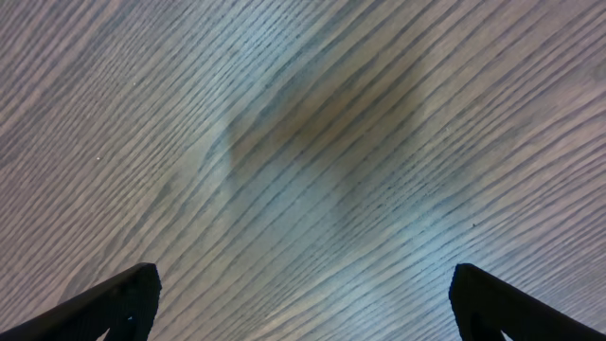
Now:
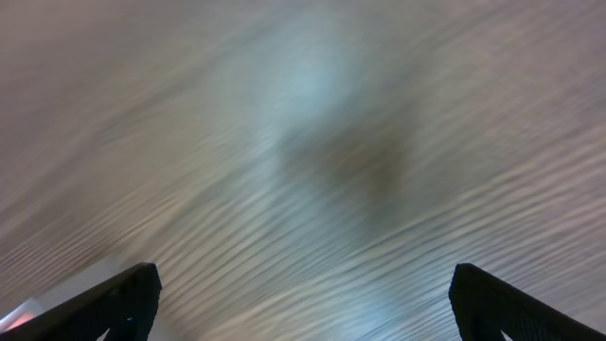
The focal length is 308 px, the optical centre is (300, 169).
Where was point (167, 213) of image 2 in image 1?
[44, 307]
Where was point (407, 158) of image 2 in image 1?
[309, 200]
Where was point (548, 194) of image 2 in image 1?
[488, 212]
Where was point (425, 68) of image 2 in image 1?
[306, 83]
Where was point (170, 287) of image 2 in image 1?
out of view
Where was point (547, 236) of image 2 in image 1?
[494, 259]
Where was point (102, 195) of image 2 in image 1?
out of view
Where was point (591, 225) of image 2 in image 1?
[542, 239]
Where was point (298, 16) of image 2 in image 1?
[121, 42]
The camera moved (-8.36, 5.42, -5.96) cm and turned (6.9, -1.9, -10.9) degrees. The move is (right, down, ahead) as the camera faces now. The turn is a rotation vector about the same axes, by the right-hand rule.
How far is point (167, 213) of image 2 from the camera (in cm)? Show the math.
Same point in image 1: (44, 307)
Lens distortion: small
Corrected for the turn = (44, 307) rotated by (-6.9, 1.9, 10.9) degrees = (23, 296)
Disparity in x = 23 - 167 = -144 px
Pixels from centre = 23 - 300 = -277 px
Depth = (focal length * move right - pixels from centre * move ahead) / disparity = (308 * (-8.36) - (-277) * (-5.96)) / (-144) = (-2574.88 - 1650.92) / (-144) = -4225.8 / (-144) = 29.3 cm
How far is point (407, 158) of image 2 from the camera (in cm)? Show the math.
Same point in image 1: (309, 200)
Lens distortion: small
Corrected for the turn = (309, 200) rotated by (-6.9, 1.9, 10.9) degrees = (310, 240)
Disparity in x = 310 - 407 = -97 px
Pixels from centre = 310 - 300 = 10 px
Depth = (focal length * move right - pixels from centre * move ahead) / disparity = (308 * (-8.36) - 10 * (-5.96)) / (-97) = (-2574.88 - (-59.6)) / (-97) = -2515.28 / (-97) = 25.9 cm
